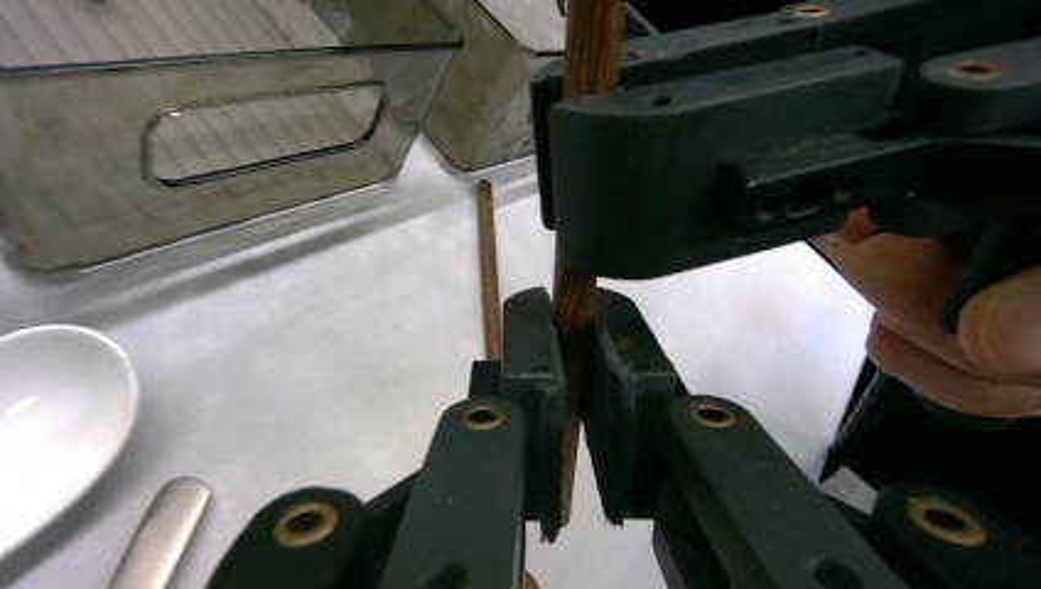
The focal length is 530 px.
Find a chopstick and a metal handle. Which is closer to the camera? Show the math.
Chopstick: pixel (570, 300), depth ≈ 8.5 cm
Metal handle: pixel (160, 526), depth ≈ 13.7 cm
Compare the depths: 8.5 < 13.7
Closer to the camera: chopstick
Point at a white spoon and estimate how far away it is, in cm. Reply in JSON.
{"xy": [50, 415], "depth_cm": 13.3}
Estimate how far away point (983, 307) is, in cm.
8.4
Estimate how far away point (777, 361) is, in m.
0.328
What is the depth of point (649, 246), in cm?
6.3
